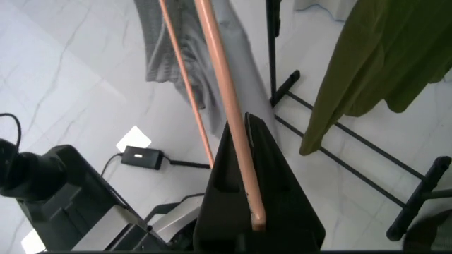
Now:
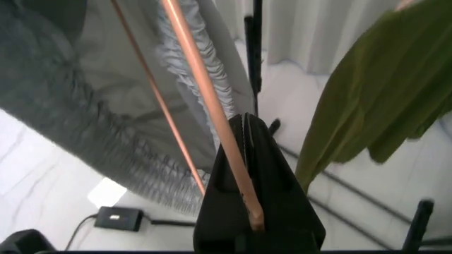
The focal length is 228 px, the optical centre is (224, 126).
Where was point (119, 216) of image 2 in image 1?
[141, 155]
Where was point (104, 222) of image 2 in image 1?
[129, 160]
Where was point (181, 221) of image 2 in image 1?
[197, 163]
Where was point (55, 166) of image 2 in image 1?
[85, 109]
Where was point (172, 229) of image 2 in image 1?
[189, 170]
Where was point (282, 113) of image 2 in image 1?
[302, 66]
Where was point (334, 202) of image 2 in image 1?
[346, 155]
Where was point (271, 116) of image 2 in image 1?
[291, 67]
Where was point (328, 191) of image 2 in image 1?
[341, 143]
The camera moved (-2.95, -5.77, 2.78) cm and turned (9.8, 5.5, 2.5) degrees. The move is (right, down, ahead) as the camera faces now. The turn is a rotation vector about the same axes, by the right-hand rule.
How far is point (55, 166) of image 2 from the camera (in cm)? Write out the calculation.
In image 1: (85, 109)
Lens distortion: small
With the camera's turn undone = (85, 109) rotated by (-9.8, -5.5, -2.5) degrees = (53, 155)
Shift in y = 155 - 166 = -11 px
Pixels from centre = 155 - 126 = 29 px
Depth = (focal length * move down - pixels from centre * move ahead) / shift = (228 * (-5.77) - 29 * 2.78) / (-11) = (-1315.56 - 80.62) / (-11) = -1396.18 / (-11) = 126.9 cm
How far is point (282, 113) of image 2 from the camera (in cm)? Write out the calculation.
In image 1: (302, 66)
Lens distortion: small
With the camera's turn undone = (302, 66) rotated by (-9.8, -5.5, -2.5) degrees = (275, 105)
Shift in y = 105 - 113 = -8 px, too small to triangulate
Depth by eye: about 127.2 cm
